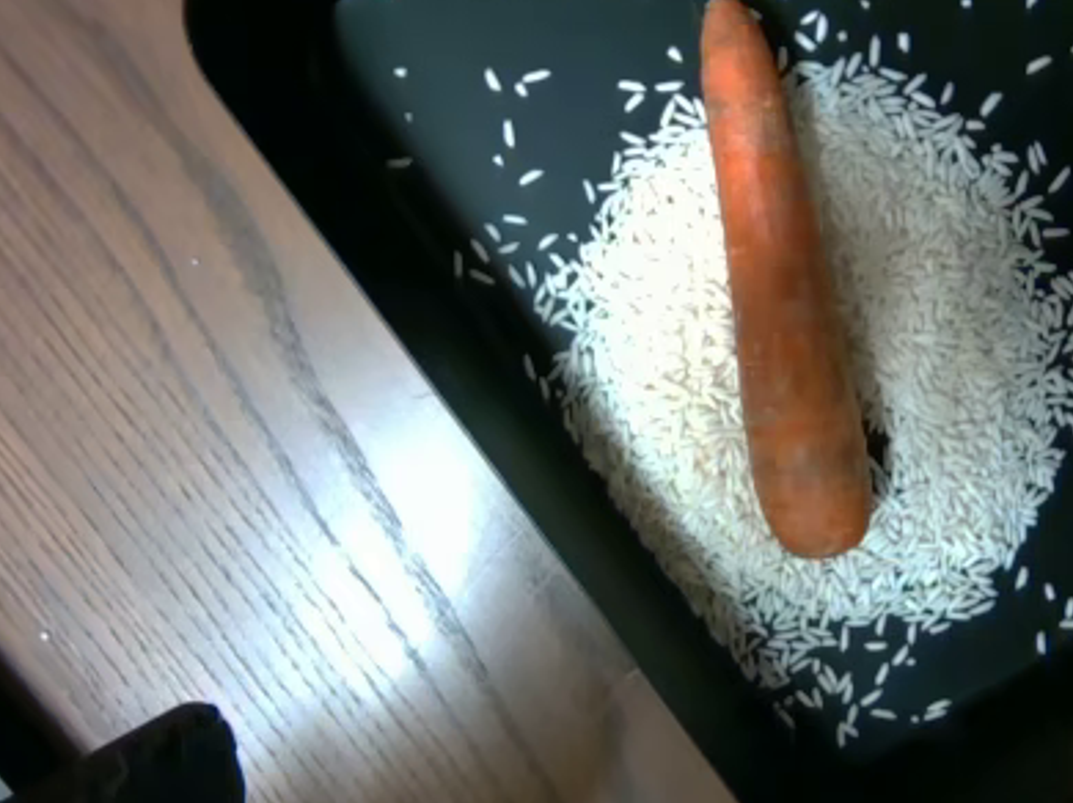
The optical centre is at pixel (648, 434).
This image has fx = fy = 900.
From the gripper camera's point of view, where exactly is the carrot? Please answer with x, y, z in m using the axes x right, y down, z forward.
[0.035, -0.007, 0.209]
